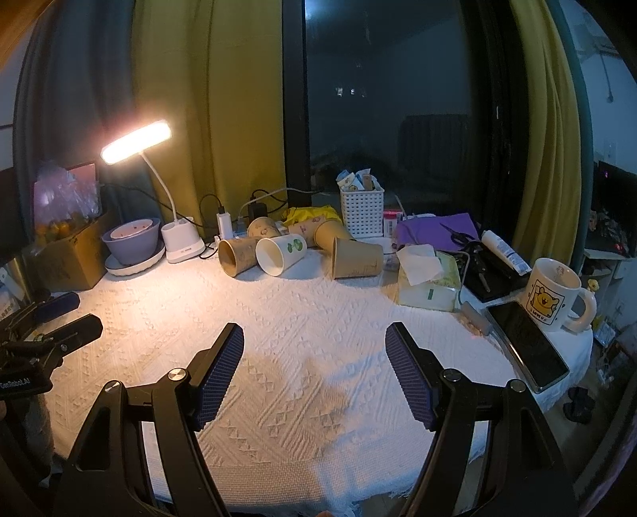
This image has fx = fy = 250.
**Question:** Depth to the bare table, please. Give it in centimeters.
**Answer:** bare table not found

**Question:** At which pixel can you see the white basket, and how far away, in centimeters?
**Answer:** 361,210, 56.9 cm

**Question:** How far does the camera sit from the brown cup near 356,259? Give it in centimeters.
**Answer:** 40.2 cm

**Question:** Which one is less deep in the scene, the spot at 233,224 or the spot at 234,277?
**Answer:** the spot at 234,277

